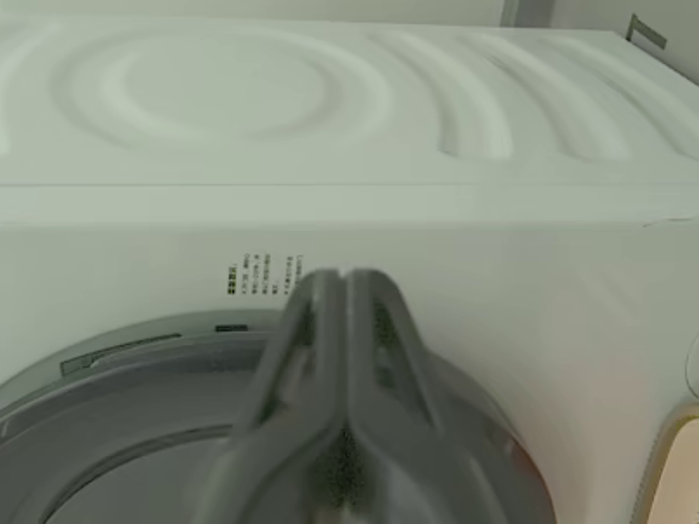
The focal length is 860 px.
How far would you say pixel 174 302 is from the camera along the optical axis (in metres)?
0.52

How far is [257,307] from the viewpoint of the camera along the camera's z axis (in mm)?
524

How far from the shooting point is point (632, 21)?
0.96 m

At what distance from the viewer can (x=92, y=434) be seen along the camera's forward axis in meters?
0.52

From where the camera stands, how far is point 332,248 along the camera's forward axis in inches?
19.95

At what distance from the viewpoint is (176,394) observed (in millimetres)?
511

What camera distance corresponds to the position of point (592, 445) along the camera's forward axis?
609 mm
